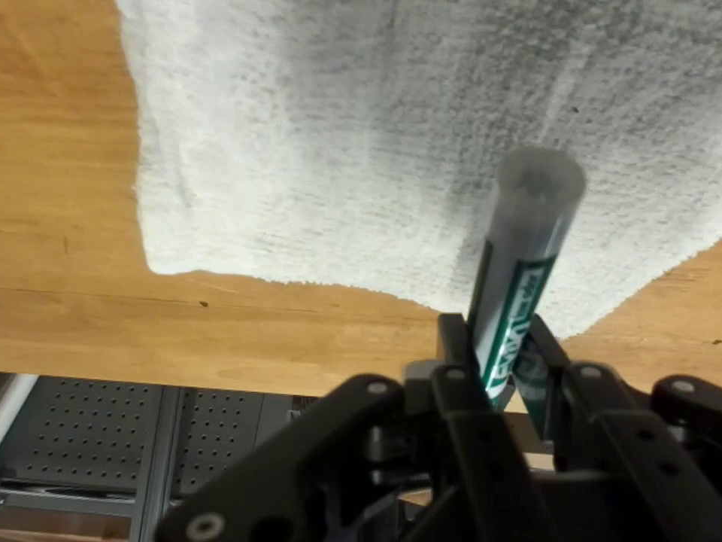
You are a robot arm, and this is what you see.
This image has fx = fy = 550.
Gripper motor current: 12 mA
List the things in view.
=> Marker, white cloth, wooden table, black gripper, perforated metal panels
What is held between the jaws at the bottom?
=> A green-and-white marker
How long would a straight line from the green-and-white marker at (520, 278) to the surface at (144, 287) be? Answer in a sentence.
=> The green-and-white marker at (520, 278) and the surface at (144, 287) sit about 253 mm from each other.
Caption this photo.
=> Gripper holding a marker above a white cloth
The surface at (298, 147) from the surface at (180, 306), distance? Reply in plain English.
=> Straight-line distance, the surface at (298, 147) to the surface at (180, 306): 188 mm.
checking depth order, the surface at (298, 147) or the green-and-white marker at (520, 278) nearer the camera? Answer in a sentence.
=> The nearer to the camera, of the surface at (298, 147) and the green-and-white marker at (520, 278), is the green-and-white marker at (520, 278).
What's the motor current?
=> 12 mA
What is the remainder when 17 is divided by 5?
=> The remainder is 2.
